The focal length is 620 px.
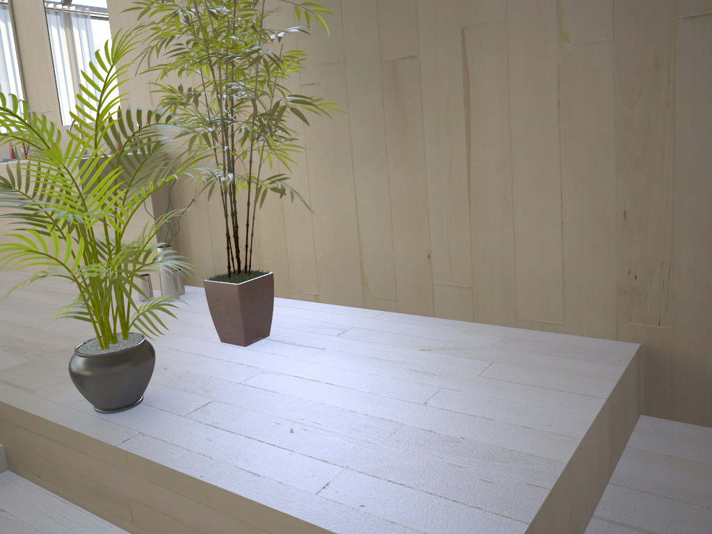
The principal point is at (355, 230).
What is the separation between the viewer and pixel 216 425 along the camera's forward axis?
70.4 inches

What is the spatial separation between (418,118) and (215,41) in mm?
850

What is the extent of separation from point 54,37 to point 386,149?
2.54 meters

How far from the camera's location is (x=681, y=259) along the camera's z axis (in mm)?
2045

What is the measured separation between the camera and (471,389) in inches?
75.0

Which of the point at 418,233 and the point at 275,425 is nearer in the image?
the point at 275,425

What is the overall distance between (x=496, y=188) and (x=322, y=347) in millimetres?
908

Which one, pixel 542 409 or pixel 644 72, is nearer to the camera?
pixel 542 409

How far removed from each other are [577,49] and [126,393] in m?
1.86

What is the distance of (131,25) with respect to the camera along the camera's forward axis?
3433 millimetres

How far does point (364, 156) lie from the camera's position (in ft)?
8.84

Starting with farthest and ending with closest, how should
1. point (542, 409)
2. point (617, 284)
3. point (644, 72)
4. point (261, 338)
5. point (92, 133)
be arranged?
point (92, 133)
point (261, 338)
point (617, 284)
point (644, 72)
point (542, 409)

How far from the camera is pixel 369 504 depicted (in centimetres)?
136

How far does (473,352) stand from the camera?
2.20 m

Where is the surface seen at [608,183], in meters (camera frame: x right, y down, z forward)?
(0.87, -0.16, 2.14)

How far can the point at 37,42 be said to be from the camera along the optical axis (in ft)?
13.1

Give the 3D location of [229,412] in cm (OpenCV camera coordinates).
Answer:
(-38, 55, 187)

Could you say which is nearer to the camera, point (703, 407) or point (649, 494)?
point (649, 494)

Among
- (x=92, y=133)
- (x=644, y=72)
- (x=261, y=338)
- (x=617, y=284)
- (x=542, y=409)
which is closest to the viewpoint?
(x=542, y=409)

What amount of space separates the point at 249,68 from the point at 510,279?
4.34ft

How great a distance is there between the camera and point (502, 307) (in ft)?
8.03

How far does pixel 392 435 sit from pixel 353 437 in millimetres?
105

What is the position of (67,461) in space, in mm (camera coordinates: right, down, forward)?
(-889, 711, 1893)
